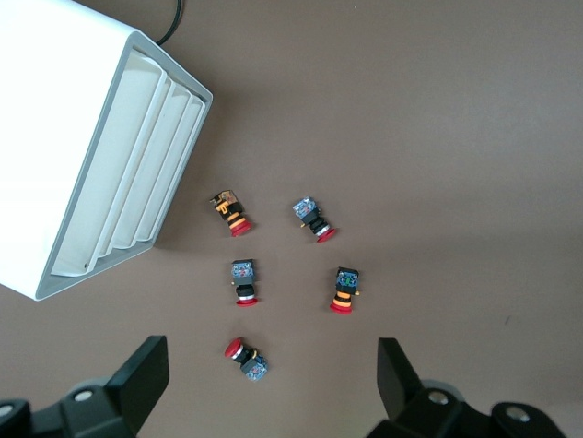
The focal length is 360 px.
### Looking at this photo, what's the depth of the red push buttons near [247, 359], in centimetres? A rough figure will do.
about 65 cm

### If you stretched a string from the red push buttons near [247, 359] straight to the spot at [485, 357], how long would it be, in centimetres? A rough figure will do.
about 44 cm

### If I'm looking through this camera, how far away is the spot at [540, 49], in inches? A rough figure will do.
about 23 in

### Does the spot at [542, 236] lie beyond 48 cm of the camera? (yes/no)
yes

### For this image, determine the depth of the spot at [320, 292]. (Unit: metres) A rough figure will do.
about 0.64 m

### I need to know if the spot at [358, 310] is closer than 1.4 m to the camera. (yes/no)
yes

